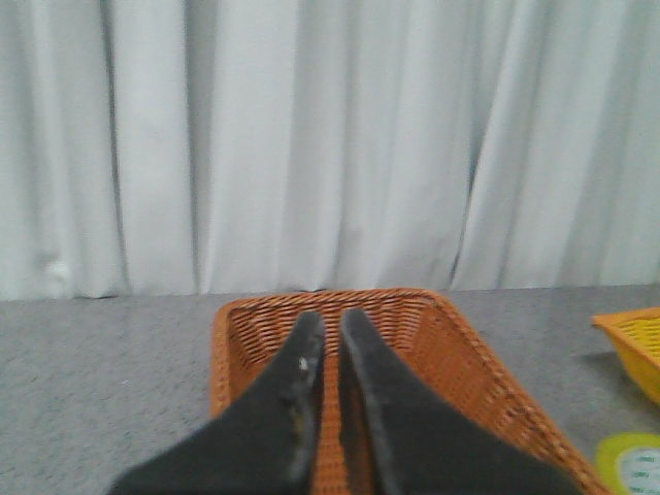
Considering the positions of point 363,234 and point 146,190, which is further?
point 363,234

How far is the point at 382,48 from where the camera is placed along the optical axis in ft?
1.936

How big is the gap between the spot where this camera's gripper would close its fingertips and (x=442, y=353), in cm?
40.1

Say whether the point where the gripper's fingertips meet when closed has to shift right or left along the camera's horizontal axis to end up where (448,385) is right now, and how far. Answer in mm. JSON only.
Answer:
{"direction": "right", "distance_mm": 108}

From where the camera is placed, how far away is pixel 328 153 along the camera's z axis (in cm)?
61.0

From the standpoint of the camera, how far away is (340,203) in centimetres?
63.8

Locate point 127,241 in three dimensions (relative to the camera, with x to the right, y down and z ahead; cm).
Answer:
(-23.7, 1.7, 59.5)

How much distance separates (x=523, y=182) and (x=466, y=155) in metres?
0.118

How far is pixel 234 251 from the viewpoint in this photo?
2.066 feet

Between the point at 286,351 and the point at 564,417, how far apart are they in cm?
47.4

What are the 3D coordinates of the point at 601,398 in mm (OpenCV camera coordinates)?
(267, 169, 505)

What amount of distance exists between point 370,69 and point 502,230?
0.279 m

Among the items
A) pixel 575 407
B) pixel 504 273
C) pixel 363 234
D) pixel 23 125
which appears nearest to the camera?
pixel 575 407

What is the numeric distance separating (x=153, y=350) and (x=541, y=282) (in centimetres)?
53.4

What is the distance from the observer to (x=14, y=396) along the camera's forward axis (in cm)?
45.2

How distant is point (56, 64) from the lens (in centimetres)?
50.5

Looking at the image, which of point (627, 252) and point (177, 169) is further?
point (627, 252)

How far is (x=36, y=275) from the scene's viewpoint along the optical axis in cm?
60.0

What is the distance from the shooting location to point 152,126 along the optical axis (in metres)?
0.549

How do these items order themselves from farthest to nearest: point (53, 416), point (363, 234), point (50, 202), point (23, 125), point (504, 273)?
point (504, 273)
point (363, 234)
point (50, 202)
point (23, 125)
point (53, 416)

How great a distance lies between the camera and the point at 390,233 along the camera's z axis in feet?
2.116

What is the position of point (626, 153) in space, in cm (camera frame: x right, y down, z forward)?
(40.8, -10.2, 70.9)

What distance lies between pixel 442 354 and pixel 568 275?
350 mm

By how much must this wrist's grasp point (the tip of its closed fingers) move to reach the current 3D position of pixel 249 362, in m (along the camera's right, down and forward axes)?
(-0.078, 0.098, 0.375)

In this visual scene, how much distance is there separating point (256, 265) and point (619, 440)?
0.419 metres

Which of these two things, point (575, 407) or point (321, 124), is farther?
point (321, 124)

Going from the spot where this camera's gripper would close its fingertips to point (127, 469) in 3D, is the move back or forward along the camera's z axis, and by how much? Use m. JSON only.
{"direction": "forward", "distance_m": 0.270}
